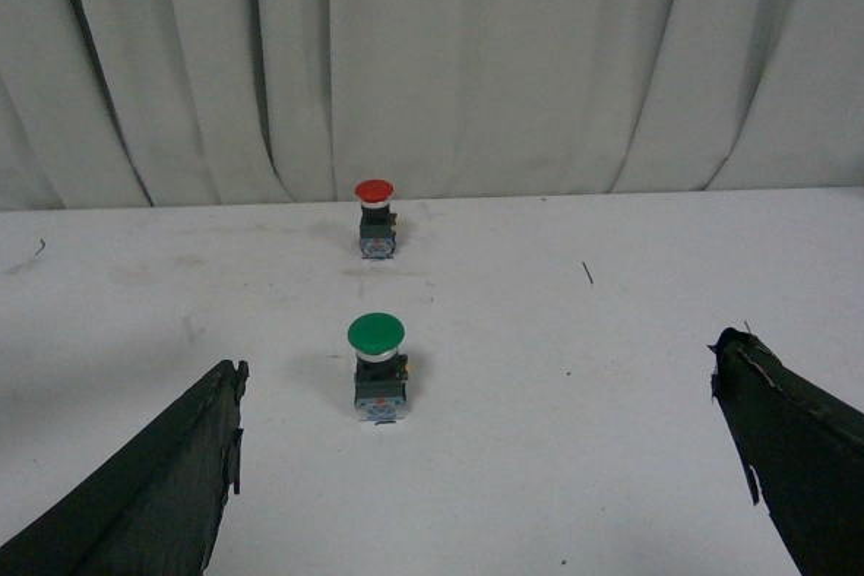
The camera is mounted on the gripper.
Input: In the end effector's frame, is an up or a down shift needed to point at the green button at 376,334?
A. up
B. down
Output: B
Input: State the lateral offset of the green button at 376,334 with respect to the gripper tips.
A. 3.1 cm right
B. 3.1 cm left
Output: B
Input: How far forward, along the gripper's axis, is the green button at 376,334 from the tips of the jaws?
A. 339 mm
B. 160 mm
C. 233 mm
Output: C
